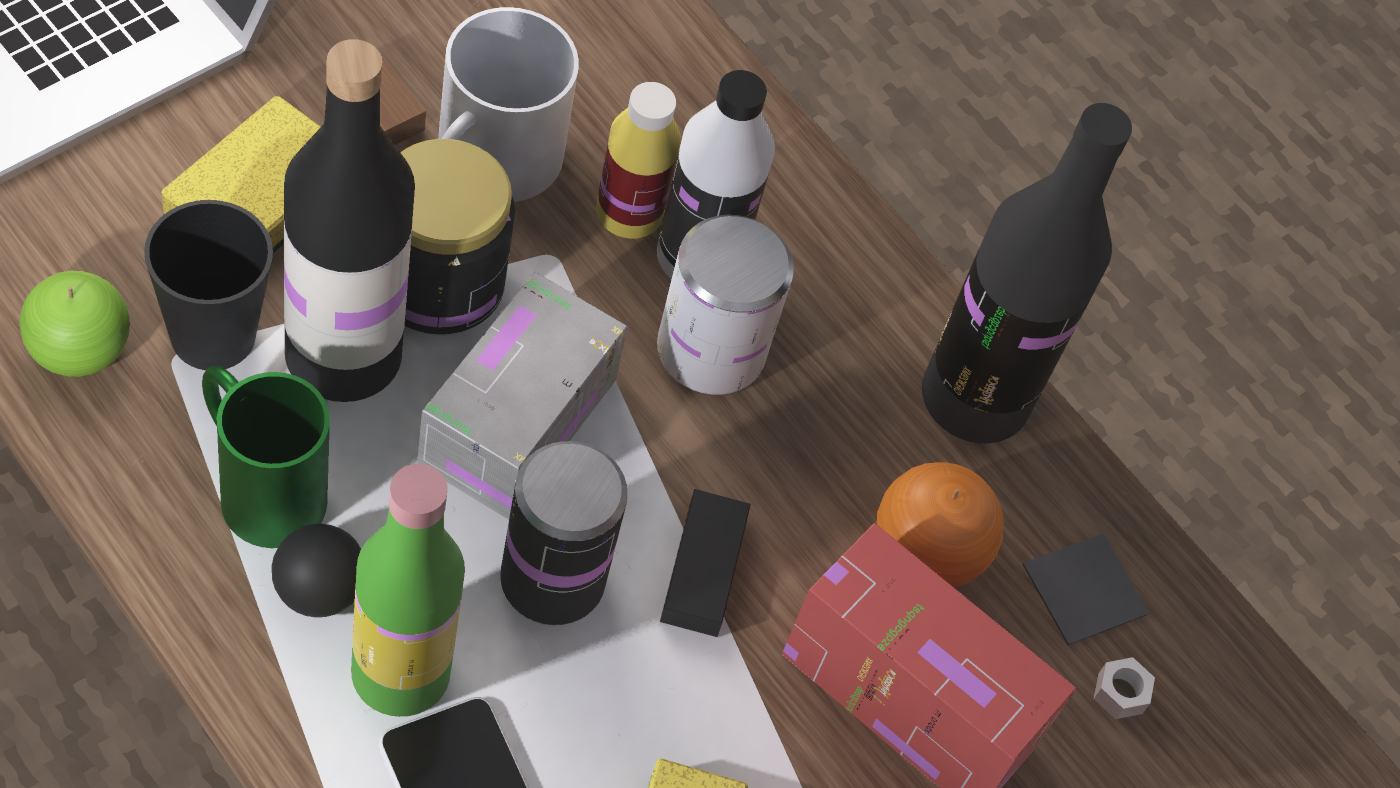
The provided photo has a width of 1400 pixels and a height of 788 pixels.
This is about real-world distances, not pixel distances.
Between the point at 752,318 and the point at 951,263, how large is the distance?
1365 millimetres

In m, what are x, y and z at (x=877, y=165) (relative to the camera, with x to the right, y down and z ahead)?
(0.216, -0.278, 2.888)

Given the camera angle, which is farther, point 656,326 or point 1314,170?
point 1314,170

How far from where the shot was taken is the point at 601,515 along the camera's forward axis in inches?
54.20

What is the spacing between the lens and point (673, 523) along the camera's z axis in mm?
1520

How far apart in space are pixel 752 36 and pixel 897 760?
1.649 metres

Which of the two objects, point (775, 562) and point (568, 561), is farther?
point (775, 562)

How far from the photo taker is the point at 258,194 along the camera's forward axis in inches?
61.63

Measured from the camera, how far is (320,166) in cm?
135.1

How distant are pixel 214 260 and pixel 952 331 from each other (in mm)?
475

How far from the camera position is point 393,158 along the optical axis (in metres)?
1.368

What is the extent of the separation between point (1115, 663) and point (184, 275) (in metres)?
0.641

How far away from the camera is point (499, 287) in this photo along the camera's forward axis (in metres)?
1.556

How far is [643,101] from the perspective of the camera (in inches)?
60.46

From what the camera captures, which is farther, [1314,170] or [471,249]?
[1314,170]

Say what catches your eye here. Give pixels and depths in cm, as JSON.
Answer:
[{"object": "tile", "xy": [1085, 589], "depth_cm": 153.8}, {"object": "can", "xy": [562, 532], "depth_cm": 136.8}]

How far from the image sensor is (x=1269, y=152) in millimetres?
2991

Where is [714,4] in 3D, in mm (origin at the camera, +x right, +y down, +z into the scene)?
(18, -489, 2981)
